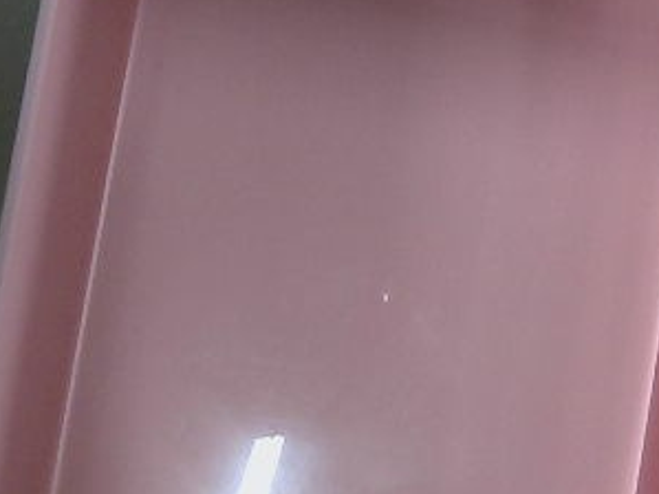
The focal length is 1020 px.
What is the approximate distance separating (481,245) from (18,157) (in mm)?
184

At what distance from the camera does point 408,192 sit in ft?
1.294

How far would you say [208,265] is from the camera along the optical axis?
1.287 ft

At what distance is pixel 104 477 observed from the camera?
15.57 inches

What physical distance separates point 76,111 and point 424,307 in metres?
0.152

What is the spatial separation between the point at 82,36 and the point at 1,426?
0.385 ft

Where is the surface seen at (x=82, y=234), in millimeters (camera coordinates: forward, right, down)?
(368, -86, -5)

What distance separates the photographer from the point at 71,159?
0.334 m

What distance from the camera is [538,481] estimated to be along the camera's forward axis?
406 mm

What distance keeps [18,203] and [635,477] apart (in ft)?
0.859

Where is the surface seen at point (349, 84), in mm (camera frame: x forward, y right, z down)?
(390, 8, -62)

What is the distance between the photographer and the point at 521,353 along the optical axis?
0.402 m

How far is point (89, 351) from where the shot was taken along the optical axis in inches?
15.44

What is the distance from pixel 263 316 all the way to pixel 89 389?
0.225 ft

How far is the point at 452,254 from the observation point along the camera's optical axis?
397 millimetres

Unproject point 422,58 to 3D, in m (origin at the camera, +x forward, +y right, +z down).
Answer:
(0.391, 0.036, -0.073)

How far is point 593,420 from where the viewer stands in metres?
0.406

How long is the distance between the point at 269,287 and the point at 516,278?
0.096 m
